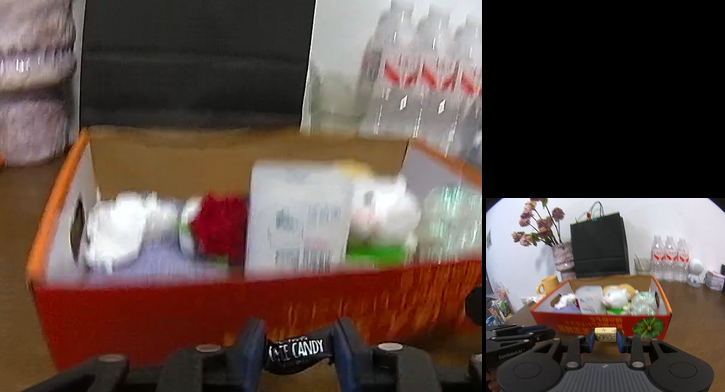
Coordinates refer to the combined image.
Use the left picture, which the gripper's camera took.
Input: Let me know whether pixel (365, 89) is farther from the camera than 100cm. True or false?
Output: False
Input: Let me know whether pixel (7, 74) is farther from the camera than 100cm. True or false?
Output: False
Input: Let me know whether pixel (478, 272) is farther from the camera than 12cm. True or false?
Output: True
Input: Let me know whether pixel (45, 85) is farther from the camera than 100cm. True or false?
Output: False
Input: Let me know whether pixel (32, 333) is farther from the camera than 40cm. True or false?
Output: False
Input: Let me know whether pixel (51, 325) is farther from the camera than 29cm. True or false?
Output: False
